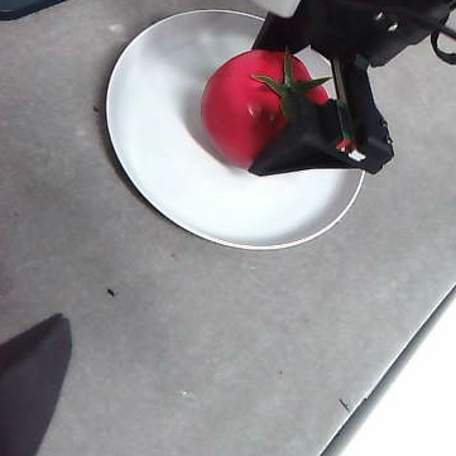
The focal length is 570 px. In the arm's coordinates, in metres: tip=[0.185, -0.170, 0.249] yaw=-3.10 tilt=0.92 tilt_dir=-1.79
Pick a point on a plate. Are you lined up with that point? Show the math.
Plate: pixel (161, 150)
Spot straight below the gripper: (155, 444)
Gap right in the picture ≈ -0.018 m
Gap up in the picture ≈ 0.177 m
Picture right, in the arm's axes = (cos(yaw), sin(yaw)) = (cos(-3.10), sin(-3.10)) = (-0.999, -0.042)
Picture up, in the arm's axes = (-sin(yaw), cos(yaw)) = (0.042, -0.999)
Move = gap right × picture right + gap up × picture up = -0.018 × (-0.999, -0.042) + 0.177 × (0.042, -0.999) = (0.025, -0.176) m
New position = tip + move = (0.185, -0.170) + (0.025, -0.176) = (0.210, -0.346) m
Length of the move = √(0.025² + (-0.176)²) = 0.178 m
Lined up (within 0.02 m)? 0.178 ≥ 0.02, so no
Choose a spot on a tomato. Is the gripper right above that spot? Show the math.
Tomato: pixel (238, 106)
Spot straight below the gripper: (155, 444)
Gap right in the picture ≈ 0.023 m
Gap up in the picture ≈ 0.185 m
Picture right, in the arm's axes = (cos(yaw), sin(yaw)) = (cos(-3.10), sin(-3.10)) = (-0.999, -0.042)
Picture up, in the arm's axes = (-sin(yaw), cos(yaw)) = (0.042, -0.999)
Move = gap right × picture right + gap up × picture up = 0.023 × (-0.999, -0.042) + 0.185 × (0.042, -0.999) = (-0.015, -0.186) m
New position = tip + move = (0.185, -0.170) + (-0.015, -0.186) = (0.170, -0.356) m
Length of the move = √((-0.015)² + (-0.186)²) = 0.187 m
Lined up (within 0.02 m)? 0.187 ≥ 0.02, so no
